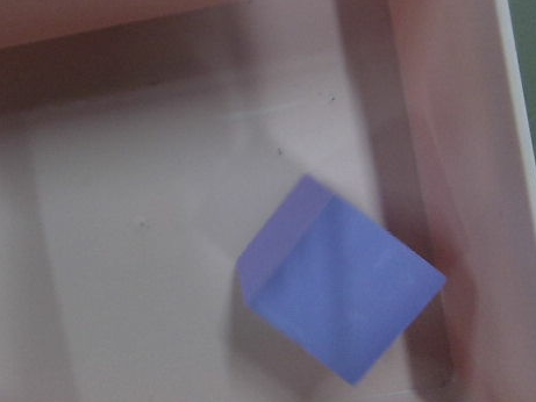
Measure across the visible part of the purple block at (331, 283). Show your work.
Actual size ≈ 6.1 cm
Opposite edges: (290, 337), (377, 224)
Size in the image = √((377 − 290)² + (337 − 224)²) = 143 px
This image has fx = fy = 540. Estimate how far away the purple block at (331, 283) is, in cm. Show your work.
Distance from the camera = focal length × actual size / size in the image = 540 × 6.1 / 143 = 23.0 cm
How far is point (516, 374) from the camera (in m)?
0.215
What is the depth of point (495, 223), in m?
0.210
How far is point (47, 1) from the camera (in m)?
0.248
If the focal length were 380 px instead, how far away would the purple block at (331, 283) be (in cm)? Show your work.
Distance from the camera = focal length × actual size / size in the image = 380 × 6.1 / 143 = 16.2 cm
